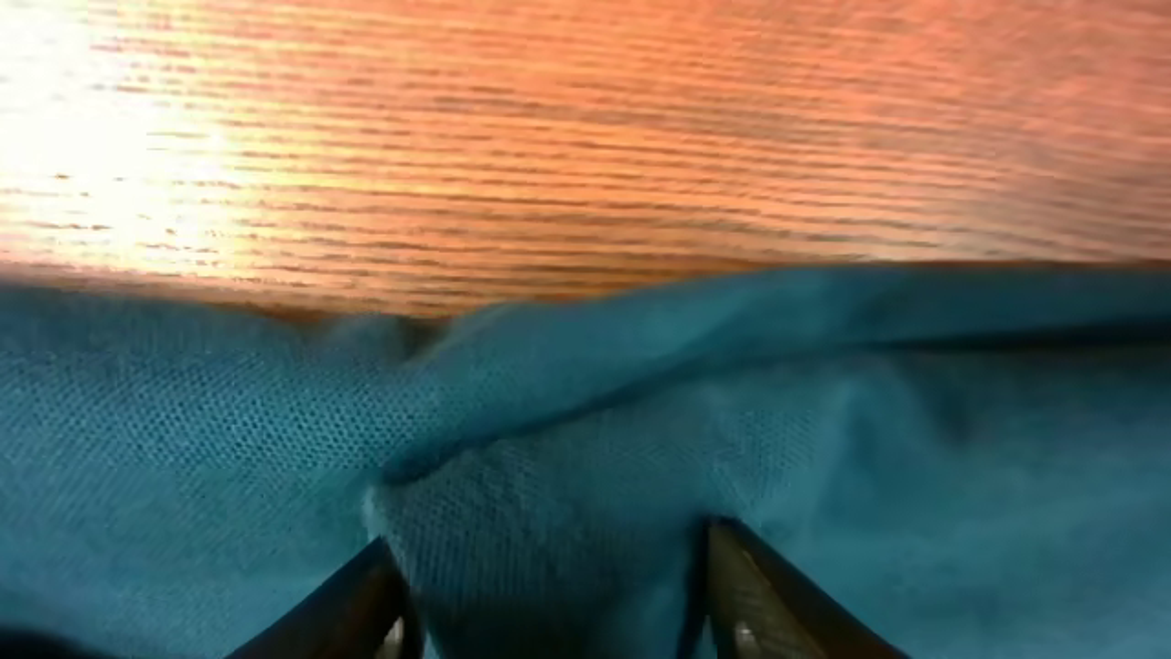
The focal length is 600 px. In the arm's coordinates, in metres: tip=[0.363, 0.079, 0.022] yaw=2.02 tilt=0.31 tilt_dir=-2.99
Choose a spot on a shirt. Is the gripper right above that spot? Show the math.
Shirt: pixel (547, 513)
Spot straight below the gripper: (579, 545)
Gap right in the picture ≈ -0.005 m
Gap up in the picture ≈ 0.007 m
Picture right, in the arm's axes = (cos(yaw), sin(yaw)) = (cos(2.02), sin(2.02)) = (-0.434, 0.901)
Picture up, in the arm's axes = (-sin(yaw), cos(yaw)) = (-0.901, -0.434)
Move = gap right × picture right + gap up × picture up = -0.005 × (-0.434, 0.901) + 0.007 × (-0.901, -0.434) = (-0.004, -0.008) m
Goal = tip + move = (0.363, 0.079) + (-0.004, -0.008) = (0.359, 0.071) m
Distance to move = √((-0.004)² + (-0.008)²) = 0.009 m
Lined up (within 0.02 m)? 0.009 < 0.02, so yes
